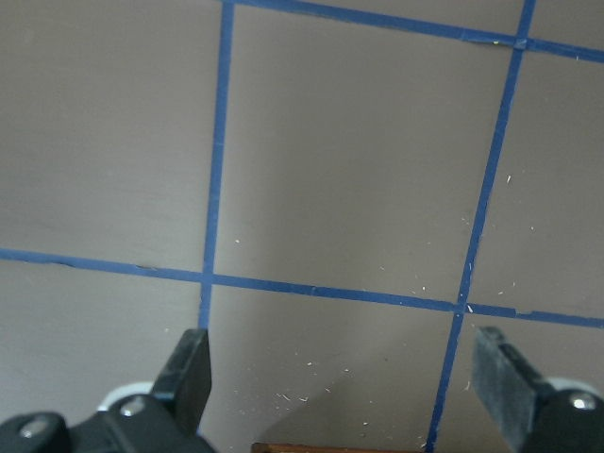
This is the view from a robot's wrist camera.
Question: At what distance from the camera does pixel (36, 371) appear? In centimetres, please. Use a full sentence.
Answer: In camera coordinates, pixel (36, 371) has a depth of 41.2 centimetres.

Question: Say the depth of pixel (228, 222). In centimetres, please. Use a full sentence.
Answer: The camera is separated from pixel (228, 222) by 39.0 centimetres.

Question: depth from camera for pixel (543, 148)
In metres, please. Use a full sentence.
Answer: In camera coordinates, pixel (543, 148) has a depth of 0.387 metres.

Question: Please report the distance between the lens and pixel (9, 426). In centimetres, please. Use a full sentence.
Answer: Pixel (9, 426) sits 9.3 centimetres from the camera.

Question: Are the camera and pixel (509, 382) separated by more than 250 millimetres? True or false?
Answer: False

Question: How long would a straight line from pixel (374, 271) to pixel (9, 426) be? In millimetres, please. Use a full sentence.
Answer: As the crow flies, pixel (374, 271) to pixel (9, 426) is 335 millimetres.

